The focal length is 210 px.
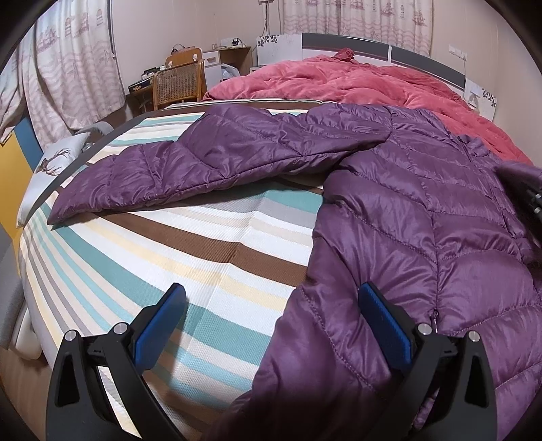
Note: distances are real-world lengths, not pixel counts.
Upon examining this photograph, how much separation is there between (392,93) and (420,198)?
0.690m

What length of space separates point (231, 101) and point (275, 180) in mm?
346

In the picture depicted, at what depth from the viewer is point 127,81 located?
3.693 ft

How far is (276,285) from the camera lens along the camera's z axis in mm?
118

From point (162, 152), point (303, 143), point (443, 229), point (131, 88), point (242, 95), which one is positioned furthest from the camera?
point (131, 88)

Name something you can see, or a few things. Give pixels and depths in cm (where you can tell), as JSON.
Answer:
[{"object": "bed", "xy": [190, 251], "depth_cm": 14.0}, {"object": "headboard", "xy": [356, 42]}, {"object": "pink-red duvet", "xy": [366, 78], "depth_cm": 54.4}, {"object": "wicker chair", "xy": [178, 83], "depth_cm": 99.9}]

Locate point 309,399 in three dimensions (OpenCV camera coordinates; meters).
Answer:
(0.017, 0.073, 0.066)

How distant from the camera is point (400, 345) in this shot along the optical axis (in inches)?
2.39

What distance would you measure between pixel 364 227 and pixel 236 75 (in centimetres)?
237.6

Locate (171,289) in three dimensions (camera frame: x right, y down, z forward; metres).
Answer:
(-0.052, 0.032, 0.097)

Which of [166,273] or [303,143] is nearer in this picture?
[166,273]

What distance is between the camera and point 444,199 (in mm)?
126

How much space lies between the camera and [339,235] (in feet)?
0.377

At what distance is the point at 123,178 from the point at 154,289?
0.156 meters

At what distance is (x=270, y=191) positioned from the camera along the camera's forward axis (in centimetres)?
17.1

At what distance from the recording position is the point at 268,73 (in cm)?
64.5

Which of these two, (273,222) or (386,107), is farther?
(386,107)

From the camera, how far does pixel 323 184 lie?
0.559 ft
